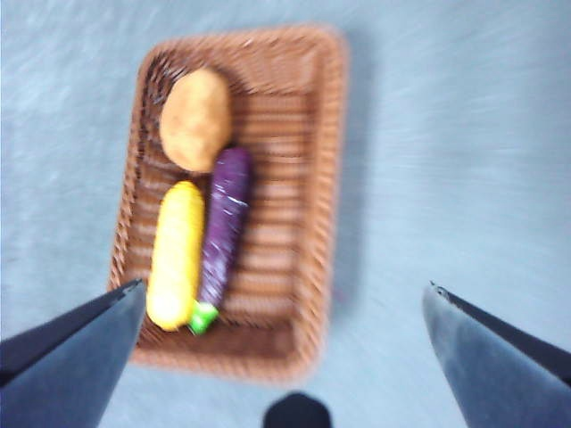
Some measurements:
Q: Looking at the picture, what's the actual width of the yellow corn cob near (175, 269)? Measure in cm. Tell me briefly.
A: Roughly 4.3 centimeters.
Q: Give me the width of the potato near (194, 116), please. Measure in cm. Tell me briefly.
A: The potato near (194, 116): about 6.5 centimeters.
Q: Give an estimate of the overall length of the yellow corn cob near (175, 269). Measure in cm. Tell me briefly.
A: It comes to about 13.4 centimeters.
